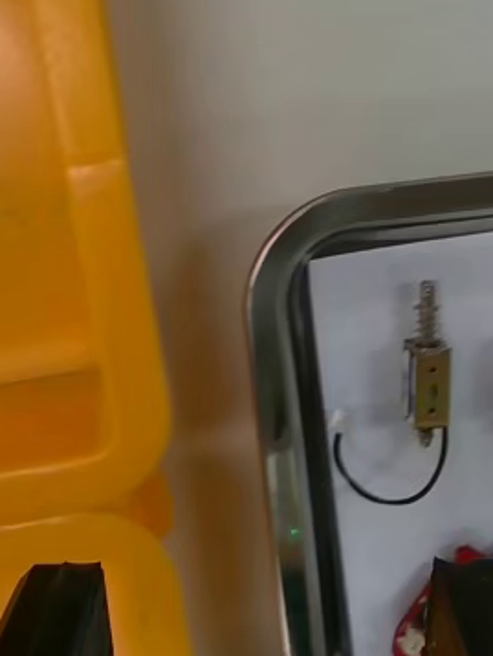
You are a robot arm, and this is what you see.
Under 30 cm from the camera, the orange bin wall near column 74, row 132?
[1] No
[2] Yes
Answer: [2] Yes
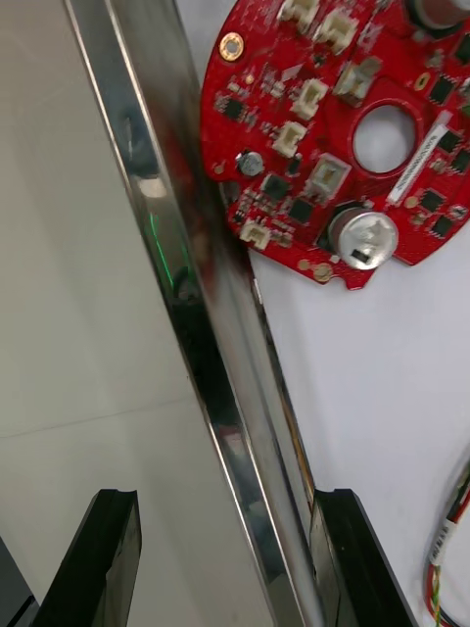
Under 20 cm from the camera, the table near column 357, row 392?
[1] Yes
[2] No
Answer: [1] Yes
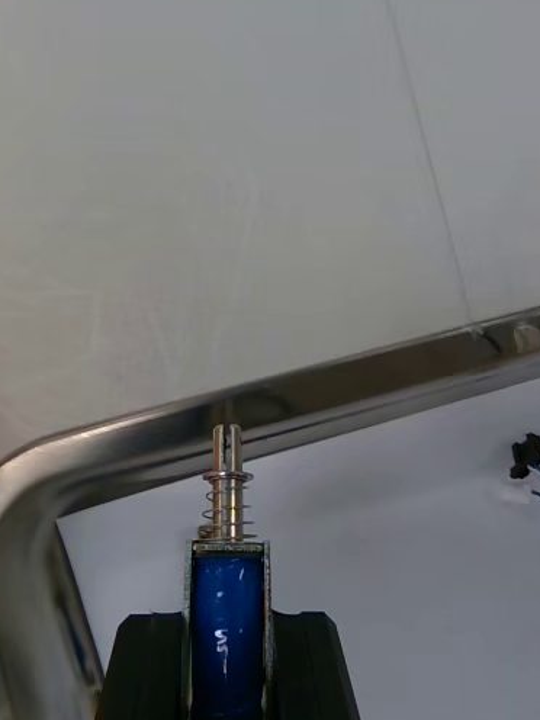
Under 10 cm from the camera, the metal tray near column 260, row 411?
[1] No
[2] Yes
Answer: [1] No
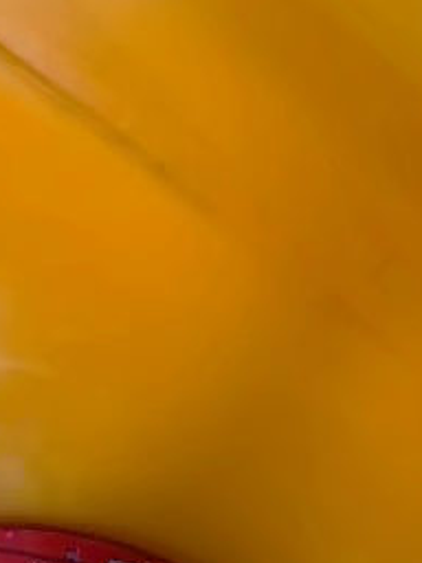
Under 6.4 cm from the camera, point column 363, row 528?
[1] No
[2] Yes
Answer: [1] No
